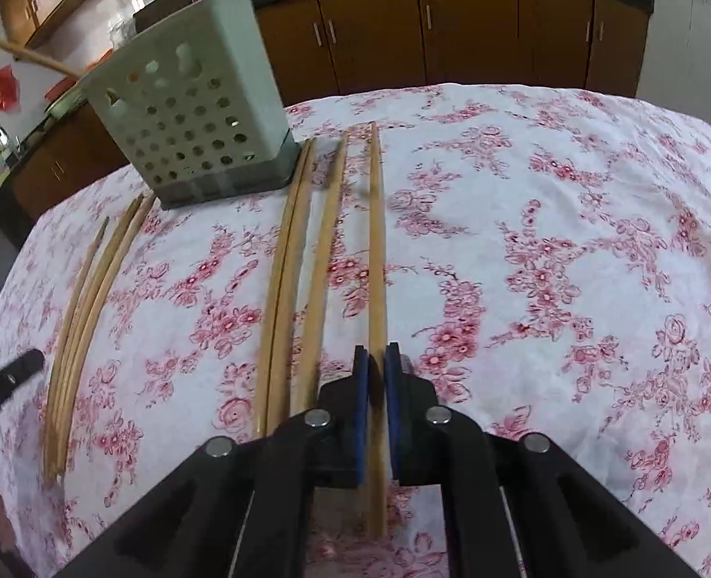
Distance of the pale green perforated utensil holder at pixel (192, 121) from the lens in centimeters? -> about 16.7 cm
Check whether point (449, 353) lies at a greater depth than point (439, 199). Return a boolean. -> false
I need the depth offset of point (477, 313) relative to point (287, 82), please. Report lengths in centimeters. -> about -99.4 cm
